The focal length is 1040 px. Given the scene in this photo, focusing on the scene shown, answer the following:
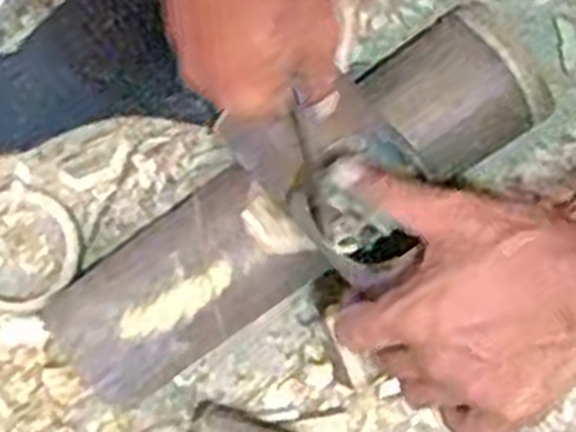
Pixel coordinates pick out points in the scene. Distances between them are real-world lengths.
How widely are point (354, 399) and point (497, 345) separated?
0.511 ft

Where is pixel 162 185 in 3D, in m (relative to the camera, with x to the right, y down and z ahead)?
(-0.076, -0.019, 0.633)

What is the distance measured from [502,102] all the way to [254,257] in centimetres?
16.6

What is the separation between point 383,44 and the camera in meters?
0.641

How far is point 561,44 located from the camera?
0.627 meters

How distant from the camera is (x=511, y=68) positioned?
581 millimetres

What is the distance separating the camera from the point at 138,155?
63.4 centimetres

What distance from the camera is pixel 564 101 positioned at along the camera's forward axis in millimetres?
624

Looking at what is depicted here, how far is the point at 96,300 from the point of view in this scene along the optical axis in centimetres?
58.3

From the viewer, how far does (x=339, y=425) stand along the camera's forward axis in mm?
612

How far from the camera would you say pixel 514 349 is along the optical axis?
0.475m

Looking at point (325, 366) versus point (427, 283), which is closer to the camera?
point (427, 283)

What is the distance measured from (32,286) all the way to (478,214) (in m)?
0.285

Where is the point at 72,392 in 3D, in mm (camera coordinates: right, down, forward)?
(-126, 103, 619)

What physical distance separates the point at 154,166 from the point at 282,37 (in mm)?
218

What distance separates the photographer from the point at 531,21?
2.068 ft

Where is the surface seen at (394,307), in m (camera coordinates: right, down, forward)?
(0.050, 0.043, 0.488)

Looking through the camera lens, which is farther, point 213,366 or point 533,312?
point 213,366

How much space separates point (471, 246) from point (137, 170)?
24.1 centimetres

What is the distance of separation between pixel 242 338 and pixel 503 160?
18.8 cm

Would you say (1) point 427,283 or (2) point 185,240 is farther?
(2) point 185,240
